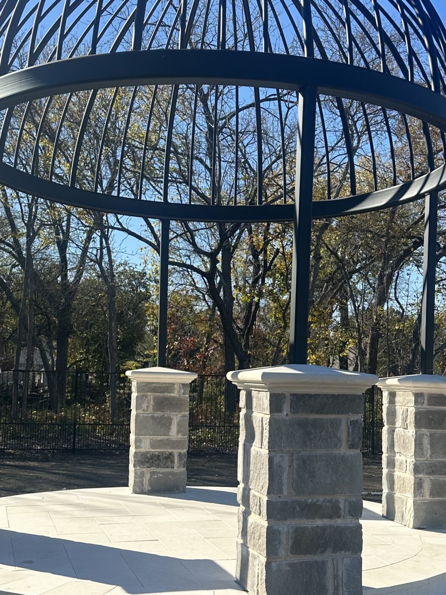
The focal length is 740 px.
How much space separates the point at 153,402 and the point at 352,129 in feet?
34.0

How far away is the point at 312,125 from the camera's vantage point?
15.5 ft

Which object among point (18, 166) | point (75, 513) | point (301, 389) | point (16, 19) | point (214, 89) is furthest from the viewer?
point (18, 166)

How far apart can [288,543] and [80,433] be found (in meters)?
13.6

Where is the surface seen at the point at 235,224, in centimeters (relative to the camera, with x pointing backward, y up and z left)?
(-1889, 185, -31)

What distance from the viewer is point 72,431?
16974 millimetres

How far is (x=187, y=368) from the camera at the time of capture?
2202cm

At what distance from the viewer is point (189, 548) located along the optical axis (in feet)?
18.4

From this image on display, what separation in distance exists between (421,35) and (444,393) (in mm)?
2927

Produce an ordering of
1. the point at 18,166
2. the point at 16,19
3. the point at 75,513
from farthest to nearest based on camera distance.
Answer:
the point at 18,166 > the point at 75,513 > the point at 16,19

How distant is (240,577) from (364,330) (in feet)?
68.6

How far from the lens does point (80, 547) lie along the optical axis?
5.51 meters

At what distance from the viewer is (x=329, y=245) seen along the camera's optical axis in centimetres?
2065

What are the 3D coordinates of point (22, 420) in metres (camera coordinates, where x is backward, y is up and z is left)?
(-17.51, -2.96, 4.81)

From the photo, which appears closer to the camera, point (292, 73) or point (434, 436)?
point (292, 73)

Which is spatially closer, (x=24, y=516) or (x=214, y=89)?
(x=24, y=516)

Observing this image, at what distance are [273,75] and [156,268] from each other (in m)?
16.4

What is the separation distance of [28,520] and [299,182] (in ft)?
12.8

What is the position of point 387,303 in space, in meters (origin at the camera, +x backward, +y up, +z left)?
(-25.03, -0.20, -5.59)

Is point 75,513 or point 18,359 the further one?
point 18,359

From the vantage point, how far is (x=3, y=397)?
2240 cm

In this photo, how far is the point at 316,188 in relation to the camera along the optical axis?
18330mm

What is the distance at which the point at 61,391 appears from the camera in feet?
73.1
